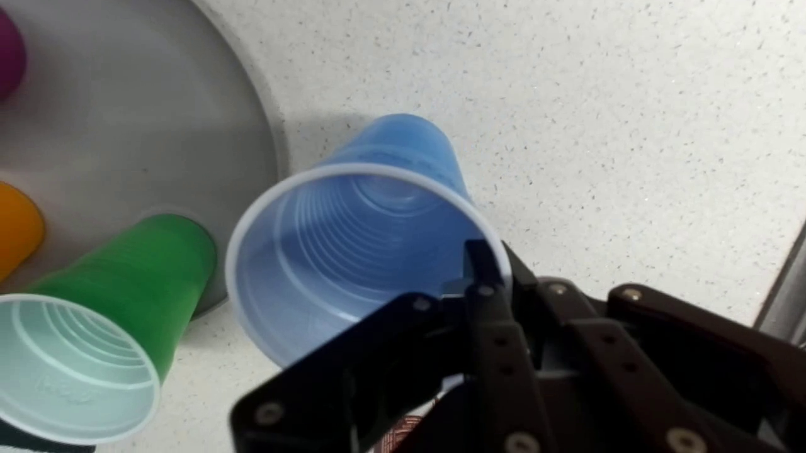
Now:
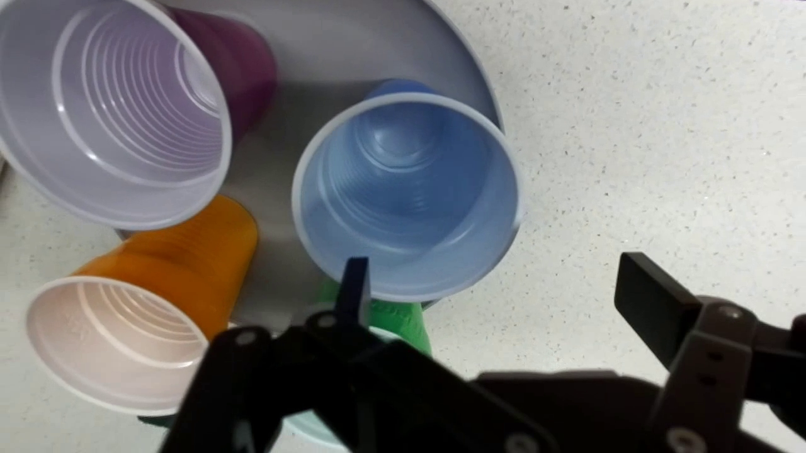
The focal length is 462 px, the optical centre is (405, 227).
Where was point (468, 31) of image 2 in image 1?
out of view
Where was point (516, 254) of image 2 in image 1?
hidden
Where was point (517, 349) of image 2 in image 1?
hidden
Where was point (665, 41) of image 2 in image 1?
[420, 4]
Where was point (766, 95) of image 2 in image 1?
[534, 58]
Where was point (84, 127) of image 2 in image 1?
out of view
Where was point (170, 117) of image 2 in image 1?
out of view
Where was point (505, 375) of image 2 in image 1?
on the gripper
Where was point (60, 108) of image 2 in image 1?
out of view
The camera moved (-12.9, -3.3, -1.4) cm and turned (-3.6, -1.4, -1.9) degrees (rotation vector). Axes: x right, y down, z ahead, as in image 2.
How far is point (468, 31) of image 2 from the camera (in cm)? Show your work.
Same point in image 1: out of view, so can't triangulate
Depth by eye ~ 26.3 cm
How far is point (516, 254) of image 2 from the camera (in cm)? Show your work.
Same point in image 1: hidden, so can't triangulate
Depth by eye ~ 33.1 cm
